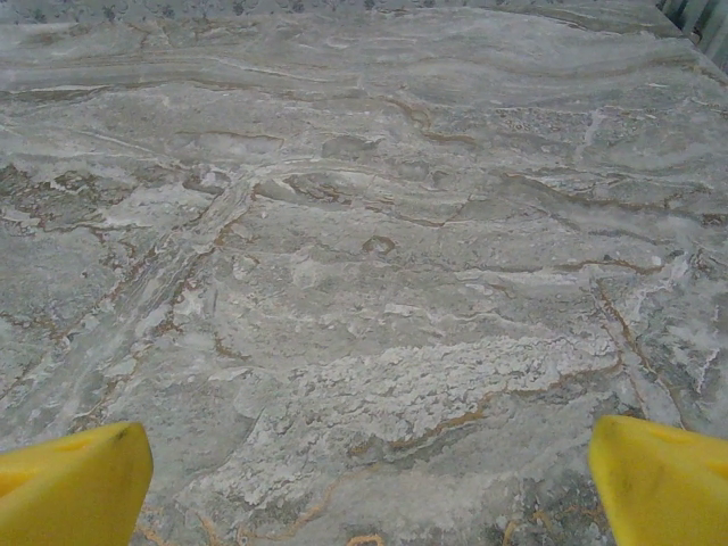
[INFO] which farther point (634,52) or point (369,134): point (634,52)
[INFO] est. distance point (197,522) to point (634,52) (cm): 38.2
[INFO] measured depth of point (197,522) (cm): 13.8
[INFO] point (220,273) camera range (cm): 20.0
